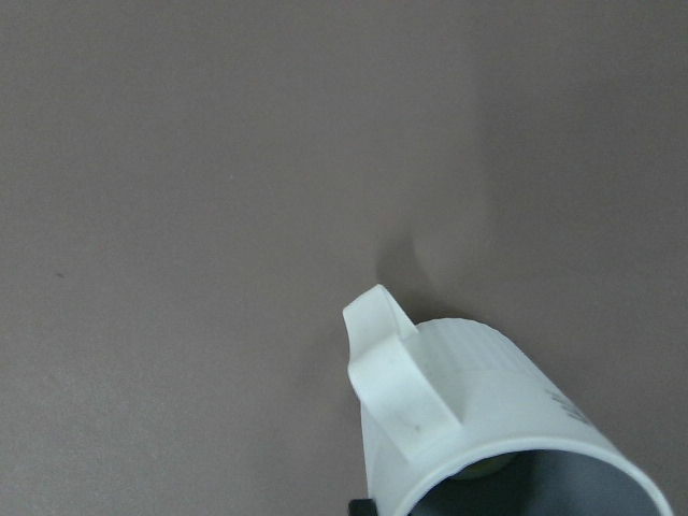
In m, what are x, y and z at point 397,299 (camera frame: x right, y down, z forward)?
(0.023, 0.017, 0.220)

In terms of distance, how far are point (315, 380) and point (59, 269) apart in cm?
12.1

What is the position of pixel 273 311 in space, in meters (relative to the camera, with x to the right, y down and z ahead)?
(-0.031, 0.022, 0.220)

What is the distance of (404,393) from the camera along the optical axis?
0.459 ft

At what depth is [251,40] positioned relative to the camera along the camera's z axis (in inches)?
7.61

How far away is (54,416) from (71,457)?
22 millimetres

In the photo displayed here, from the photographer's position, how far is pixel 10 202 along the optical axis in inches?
8.14

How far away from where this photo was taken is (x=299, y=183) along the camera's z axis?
0.207 meters

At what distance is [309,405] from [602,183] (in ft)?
0.527

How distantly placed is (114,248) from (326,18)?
0.420 feet

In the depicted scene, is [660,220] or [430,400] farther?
[660,220]

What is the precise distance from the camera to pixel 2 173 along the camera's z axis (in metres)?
0.204

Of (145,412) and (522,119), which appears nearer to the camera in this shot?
(522,119)

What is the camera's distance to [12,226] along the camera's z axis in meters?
0.209

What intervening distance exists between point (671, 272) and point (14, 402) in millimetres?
301

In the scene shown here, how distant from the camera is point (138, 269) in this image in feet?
0.704

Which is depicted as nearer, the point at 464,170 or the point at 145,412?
the point at 464,170

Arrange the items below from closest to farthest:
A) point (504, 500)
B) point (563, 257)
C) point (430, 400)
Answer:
point (430, 400) → point (504, 500) → point (563, 257)

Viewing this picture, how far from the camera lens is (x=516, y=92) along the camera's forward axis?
0.200 meters

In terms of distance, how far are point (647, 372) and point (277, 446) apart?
0.574ft

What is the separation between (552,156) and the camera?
206 millimetres

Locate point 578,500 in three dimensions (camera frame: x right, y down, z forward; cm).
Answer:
(8.0, 8.2, 17.1)

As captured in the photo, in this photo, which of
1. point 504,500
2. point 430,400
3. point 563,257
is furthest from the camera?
point 563,257
